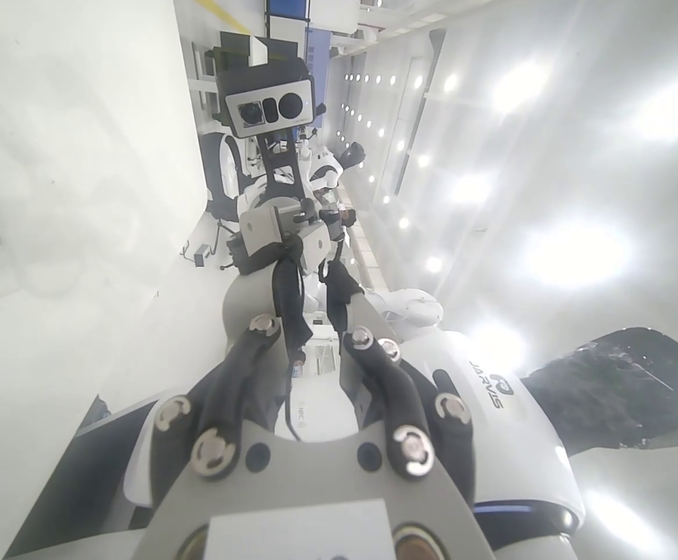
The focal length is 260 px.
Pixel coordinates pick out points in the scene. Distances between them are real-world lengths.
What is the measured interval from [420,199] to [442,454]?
6355 millimetres

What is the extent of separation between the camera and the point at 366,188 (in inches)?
279.96

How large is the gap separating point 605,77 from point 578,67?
0.363 metres

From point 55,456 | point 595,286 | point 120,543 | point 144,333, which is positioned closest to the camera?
point 55,456

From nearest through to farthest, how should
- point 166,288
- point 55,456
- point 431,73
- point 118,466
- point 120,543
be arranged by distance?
point 55,456
point 120,543
point 118,466
point 166,288
point 431,73

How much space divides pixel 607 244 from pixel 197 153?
4.639 meters

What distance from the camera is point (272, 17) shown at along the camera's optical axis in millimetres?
4263

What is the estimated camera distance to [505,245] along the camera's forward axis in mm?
4458

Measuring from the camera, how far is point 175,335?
1990mm

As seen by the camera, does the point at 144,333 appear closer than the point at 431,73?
Yes

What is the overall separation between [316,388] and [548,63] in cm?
555.1

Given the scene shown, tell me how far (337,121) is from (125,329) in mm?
7434

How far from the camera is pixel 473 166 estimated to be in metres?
4.827

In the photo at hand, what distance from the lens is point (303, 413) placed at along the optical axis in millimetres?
396

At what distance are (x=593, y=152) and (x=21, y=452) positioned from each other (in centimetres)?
510.3

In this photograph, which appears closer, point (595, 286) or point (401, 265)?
point (595, 286)

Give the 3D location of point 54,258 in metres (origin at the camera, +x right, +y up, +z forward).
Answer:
(-0.286, 0.021, 0.239)

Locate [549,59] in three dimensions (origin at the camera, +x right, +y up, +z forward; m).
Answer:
(2.935, 3.107, 3.786)

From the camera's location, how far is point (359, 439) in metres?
0.064

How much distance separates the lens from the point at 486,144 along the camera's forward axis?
459.8 cm

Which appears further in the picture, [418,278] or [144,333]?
[418,278]

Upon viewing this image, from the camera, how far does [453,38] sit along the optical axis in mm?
5028

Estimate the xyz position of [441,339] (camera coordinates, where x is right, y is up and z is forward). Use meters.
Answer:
(0.181, -0.105, 0.487)
